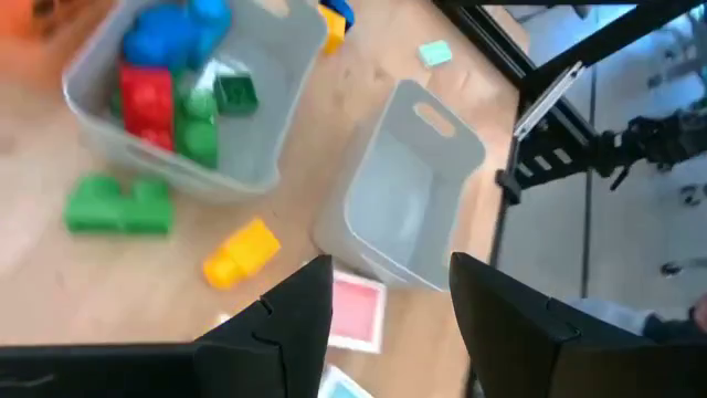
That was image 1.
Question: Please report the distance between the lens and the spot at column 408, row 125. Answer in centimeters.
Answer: approx. 42.2 centimeters

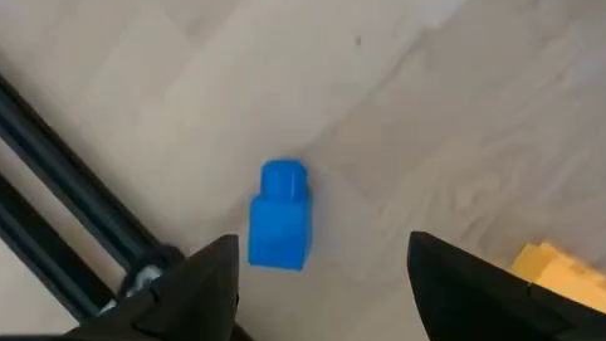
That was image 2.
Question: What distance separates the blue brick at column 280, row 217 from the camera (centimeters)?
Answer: approx. 22.6 centimeters

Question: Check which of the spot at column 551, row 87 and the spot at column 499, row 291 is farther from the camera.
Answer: the spot at column 551, row 87

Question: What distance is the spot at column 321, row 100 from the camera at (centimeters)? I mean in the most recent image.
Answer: approx. 23.8 centimeters

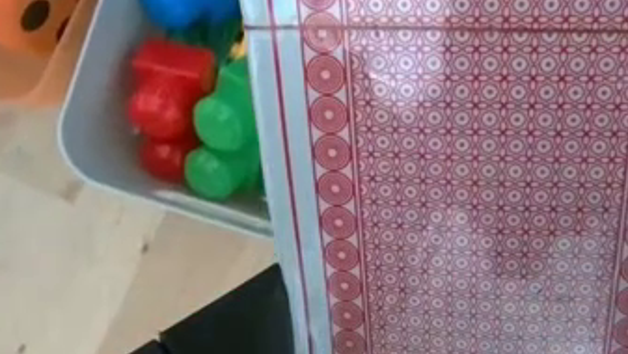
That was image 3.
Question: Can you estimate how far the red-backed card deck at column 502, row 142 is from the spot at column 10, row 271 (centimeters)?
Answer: approx. 34.4 centimeters

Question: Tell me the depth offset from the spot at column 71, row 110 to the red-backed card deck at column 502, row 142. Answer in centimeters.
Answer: approx. -19.4 centimeters

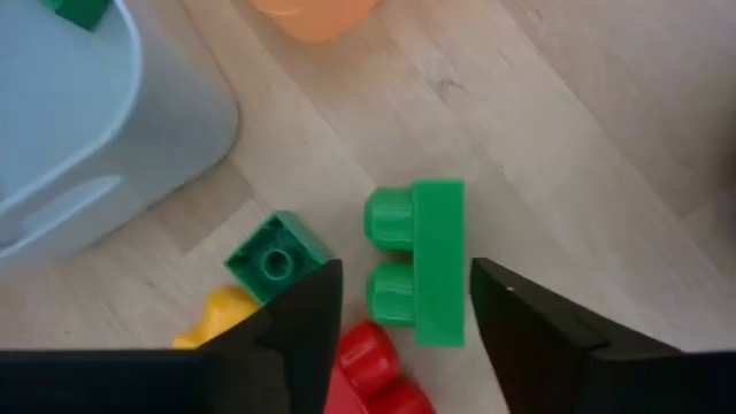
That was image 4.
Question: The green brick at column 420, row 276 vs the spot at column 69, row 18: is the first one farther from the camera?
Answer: no

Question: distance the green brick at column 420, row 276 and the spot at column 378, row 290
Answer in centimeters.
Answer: approx. 1.9 centimeters

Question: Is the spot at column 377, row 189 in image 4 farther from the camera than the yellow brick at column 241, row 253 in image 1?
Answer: no

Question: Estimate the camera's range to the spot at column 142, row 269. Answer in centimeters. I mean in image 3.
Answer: approx. 35.3 centimeters

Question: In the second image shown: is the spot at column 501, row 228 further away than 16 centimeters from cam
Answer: yes

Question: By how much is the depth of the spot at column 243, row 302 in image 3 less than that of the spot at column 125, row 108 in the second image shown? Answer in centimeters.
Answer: 17.1 centimeters

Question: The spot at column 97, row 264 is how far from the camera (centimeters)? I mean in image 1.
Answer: approx. 25.4 centimeters

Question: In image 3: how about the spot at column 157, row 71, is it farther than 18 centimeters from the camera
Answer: yes

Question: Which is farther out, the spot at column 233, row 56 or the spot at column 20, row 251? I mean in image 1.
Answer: the spot at column 233, row 56

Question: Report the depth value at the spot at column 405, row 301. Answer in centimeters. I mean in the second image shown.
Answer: approx. 24.9 centimeters

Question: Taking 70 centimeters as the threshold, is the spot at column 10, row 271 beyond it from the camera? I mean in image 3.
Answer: no

